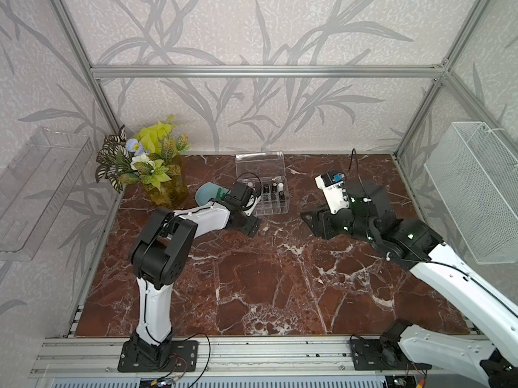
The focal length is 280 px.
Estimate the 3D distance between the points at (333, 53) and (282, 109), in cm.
27.1
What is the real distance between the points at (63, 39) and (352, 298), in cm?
116.6
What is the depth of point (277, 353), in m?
0.765
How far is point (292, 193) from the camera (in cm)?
110.0
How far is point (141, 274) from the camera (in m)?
0.553
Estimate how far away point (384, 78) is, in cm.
101.4
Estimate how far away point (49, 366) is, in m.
0.737
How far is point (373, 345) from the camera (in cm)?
76.2
